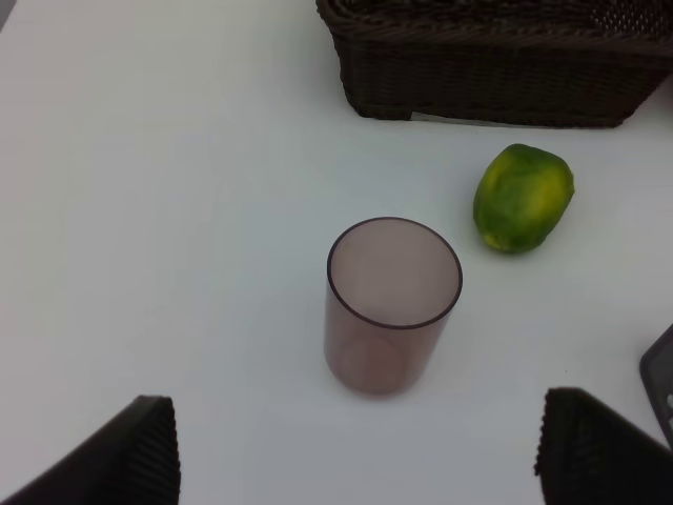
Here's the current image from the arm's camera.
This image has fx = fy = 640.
(1) How far forward must the end effector still travel before its fingertips come level with the cup seen at column 391, row 300?
Solution: 24.1 centimetres
(2) Relative to my gripper, is the cup seen at column 391, row 300 on the left or the right?
Solution: right
